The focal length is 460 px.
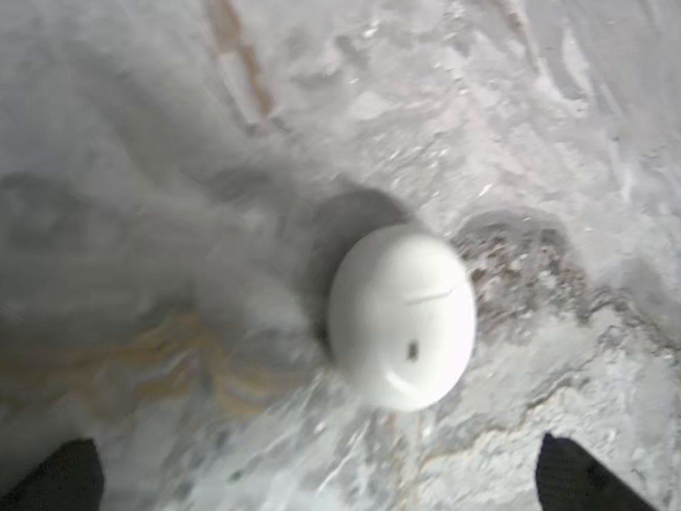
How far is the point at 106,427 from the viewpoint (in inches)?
4.08

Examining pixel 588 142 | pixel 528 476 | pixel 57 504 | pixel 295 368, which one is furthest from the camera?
pixel 588 142

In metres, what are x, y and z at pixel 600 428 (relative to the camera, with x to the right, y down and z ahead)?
(0.118, 0.072, 0.225)

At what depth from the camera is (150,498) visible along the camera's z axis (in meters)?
0.109

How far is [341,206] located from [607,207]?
167 mm

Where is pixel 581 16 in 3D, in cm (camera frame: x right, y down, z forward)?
(12.5, -11.7, 23.6)

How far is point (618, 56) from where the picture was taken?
10.14 inches

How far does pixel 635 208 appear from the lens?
0.850 ft

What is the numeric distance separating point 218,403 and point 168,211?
0.047m

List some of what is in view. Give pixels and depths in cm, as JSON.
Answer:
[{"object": "white case", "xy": [402, 316], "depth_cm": 12.9}]

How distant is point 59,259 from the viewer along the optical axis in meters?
0.098

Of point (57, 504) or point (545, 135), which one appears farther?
point (545, 135)

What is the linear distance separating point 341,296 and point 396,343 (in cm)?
1.9

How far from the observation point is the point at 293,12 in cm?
13.4

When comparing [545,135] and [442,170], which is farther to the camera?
[545,135]

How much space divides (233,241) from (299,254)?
2.1 cm

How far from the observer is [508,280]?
0.625ft

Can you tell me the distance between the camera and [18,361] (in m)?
0.094
